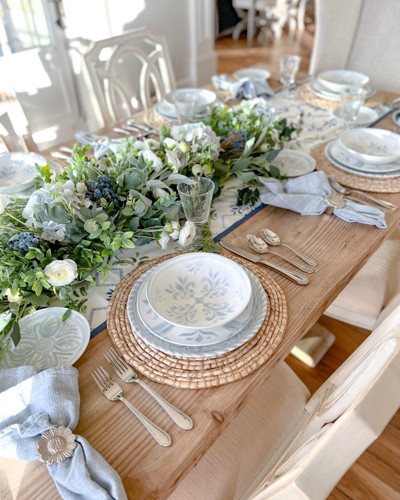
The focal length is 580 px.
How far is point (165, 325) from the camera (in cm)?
120.9
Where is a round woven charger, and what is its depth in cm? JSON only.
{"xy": [197, 366], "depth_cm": 115.2}
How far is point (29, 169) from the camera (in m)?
1.766
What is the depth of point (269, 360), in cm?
117.6
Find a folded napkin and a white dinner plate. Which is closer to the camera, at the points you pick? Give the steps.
Folded napkin: pixel (314, 198), depth: about 159.9 cm
White dinner plate: pixel (201, 349), depth: about 116.9 cm
Comparison: 116.9 < 159.9
Closer: white dinner plate
